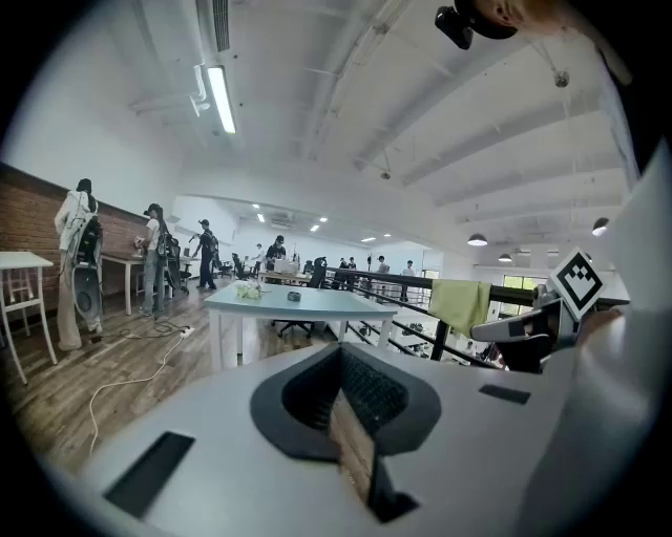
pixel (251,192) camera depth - 289 centimetres
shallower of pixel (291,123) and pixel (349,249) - pixel (291,123)
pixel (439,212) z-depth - 472 centimetres
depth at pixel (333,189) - 348 centimetres
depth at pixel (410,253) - 541 centimetres
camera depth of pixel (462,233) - 525 centimetres
